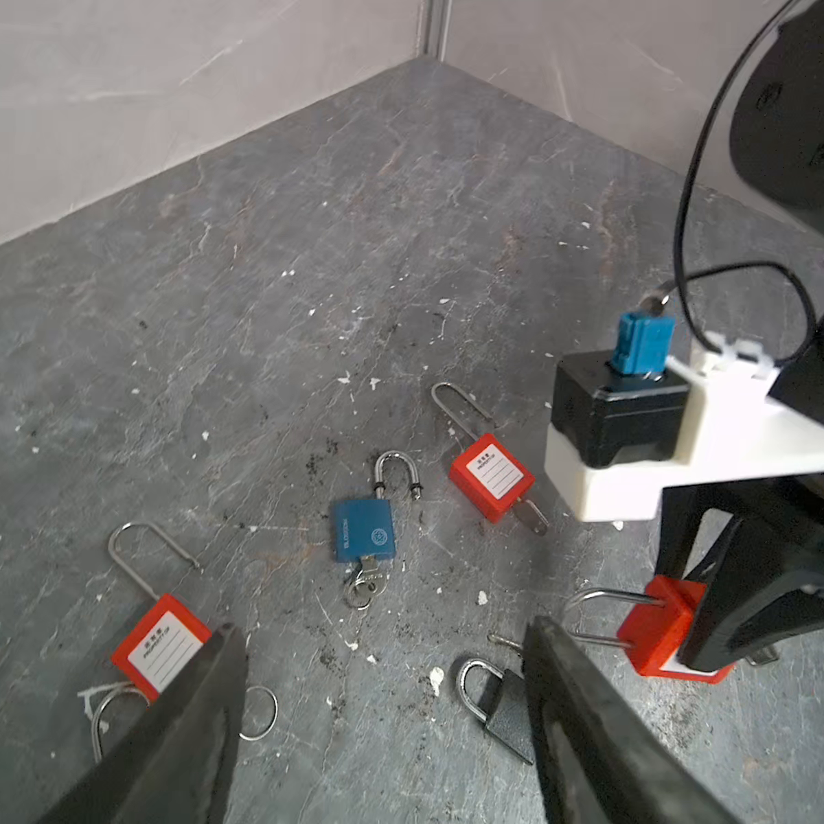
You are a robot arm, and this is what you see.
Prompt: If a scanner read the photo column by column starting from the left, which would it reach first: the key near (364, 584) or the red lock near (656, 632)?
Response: the key

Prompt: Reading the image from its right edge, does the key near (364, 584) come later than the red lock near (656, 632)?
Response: yes

